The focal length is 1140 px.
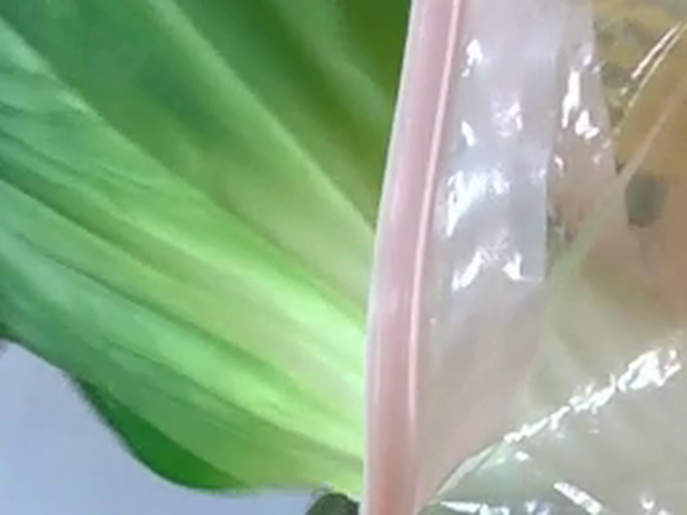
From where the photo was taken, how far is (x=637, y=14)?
14.54 inches

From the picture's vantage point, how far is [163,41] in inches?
7.31

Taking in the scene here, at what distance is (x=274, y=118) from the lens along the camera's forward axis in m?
0.183

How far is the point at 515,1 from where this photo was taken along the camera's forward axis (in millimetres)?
171

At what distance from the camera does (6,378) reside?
83.5 centimetres

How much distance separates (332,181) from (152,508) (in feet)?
2.455

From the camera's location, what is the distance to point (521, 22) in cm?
17.1

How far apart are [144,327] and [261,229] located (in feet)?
0.098

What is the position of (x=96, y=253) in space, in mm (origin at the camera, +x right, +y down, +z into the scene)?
(-41, 0, 197)

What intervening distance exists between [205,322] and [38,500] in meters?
0.719

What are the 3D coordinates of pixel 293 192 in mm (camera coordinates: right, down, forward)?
(-8, -10, 184)

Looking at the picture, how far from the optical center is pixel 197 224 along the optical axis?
18.9 centimetres

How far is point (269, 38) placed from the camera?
0.186 m

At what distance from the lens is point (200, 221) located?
0.189 meters

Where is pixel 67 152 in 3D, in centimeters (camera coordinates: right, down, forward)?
(-4.5, -1.7, 19.2)
